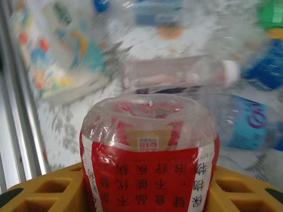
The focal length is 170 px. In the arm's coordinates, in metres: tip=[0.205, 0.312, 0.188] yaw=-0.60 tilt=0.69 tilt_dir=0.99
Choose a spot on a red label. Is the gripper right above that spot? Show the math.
Red label: pixel (148, 159)
Where the gripper would land: (143, 168)
Offset right in the image: about 0.002 m
Offset up in the image: about 0.008 m
Image right, in the arm's axes = (cos(yaw), sin(yaw)) = (cos(-0.60), sin(-0.60)) = (0.825, -0.565)
Image up, in the arm's axes = (-sin(yaw), cos(yaw)) = (0.565, 0.825)
Move = offset right * image right + offset up * image up = 0.002 * (0.825, -0.565) + 0.008 * (0.565, 0.825) = (0.006, 0.005) m
New position = tip + move = (0.205, 0.312) + (0.006, 0.005) = (0.211, 0.317) m
Distance to move = sqrt(0.006^2 + 0.005^2) = 0.008 m
Lined up (within 0.02 m)? 0.008 < 0.02, so yes
